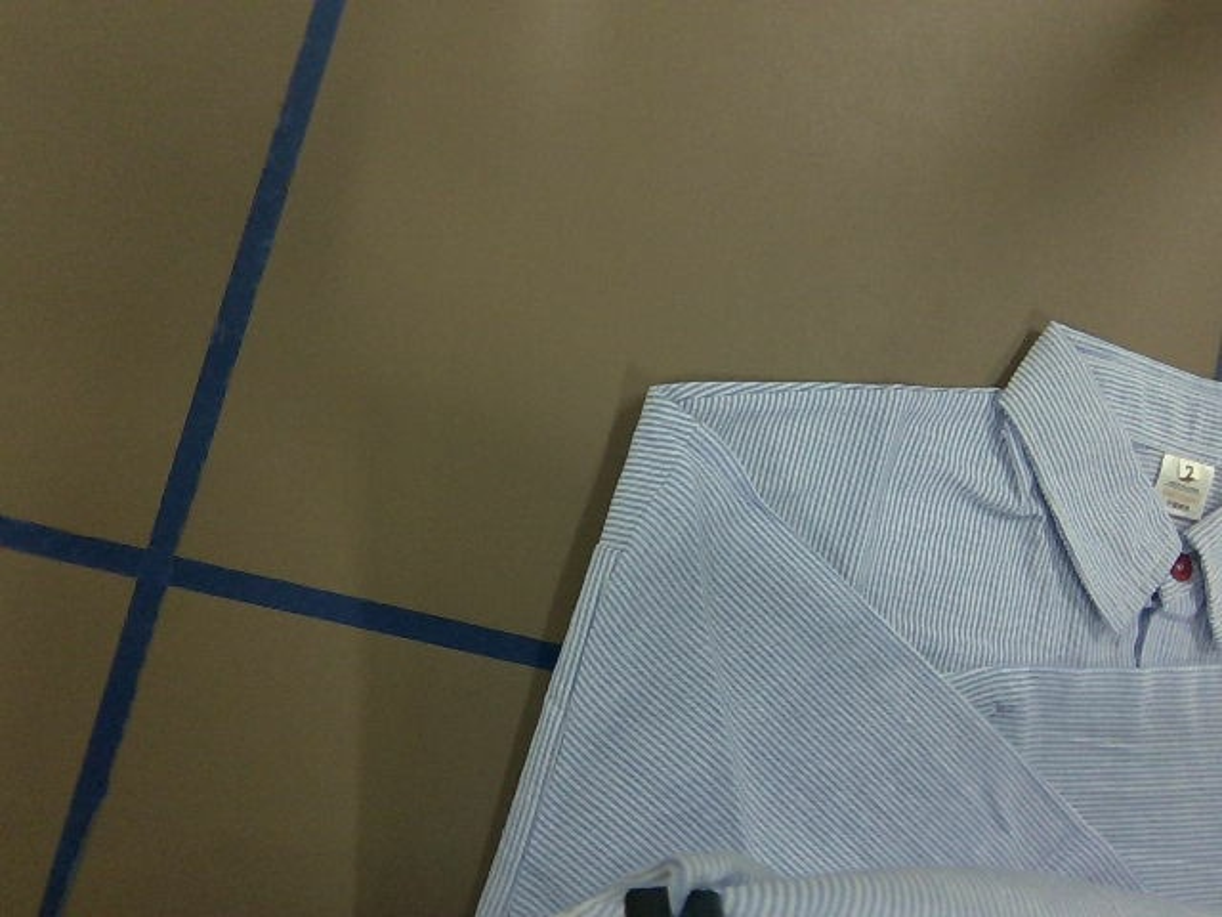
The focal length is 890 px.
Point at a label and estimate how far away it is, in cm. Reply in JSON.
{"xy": [1186, 478], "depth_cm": 37.7}
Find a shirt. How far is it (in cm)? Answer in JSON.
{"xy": [884, 631], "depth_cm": 34.6}
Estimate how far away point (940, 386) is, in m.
0.358
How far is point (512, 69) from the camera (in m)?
0.327
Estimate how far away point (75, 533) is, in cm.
28.9
